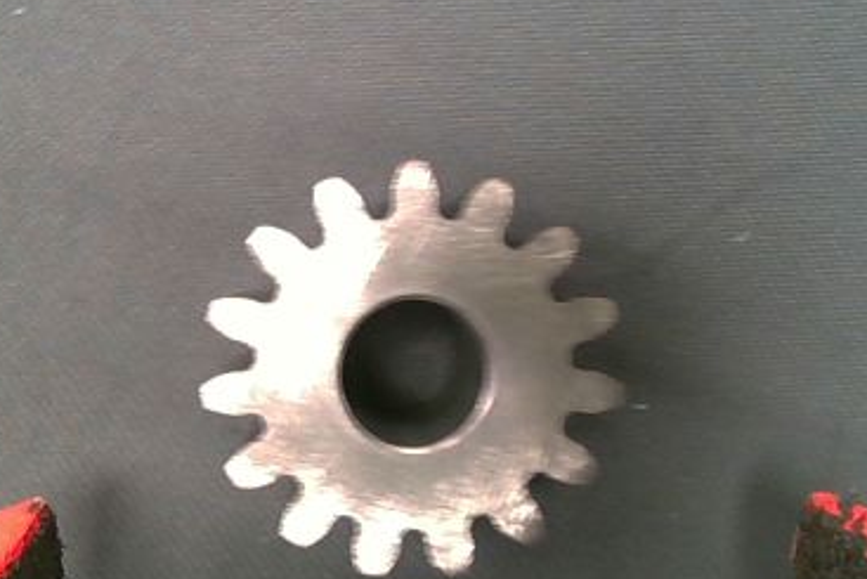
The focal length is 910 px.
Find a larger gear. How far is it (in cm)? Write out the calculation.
Position in the image: (428, 490)
Opposite edges: (411, 161), (411, 530)
Apparent size = 530 - 161 = 369 px
True size ≈ 4.5 cm
Depth = focal length · true size / apparent size = 910 · 4.5 / 369 = 11.1 cm
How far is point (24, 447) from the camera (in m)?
0.117
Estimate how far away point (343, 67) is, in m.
0.116
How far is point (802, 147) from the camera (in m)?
0.118
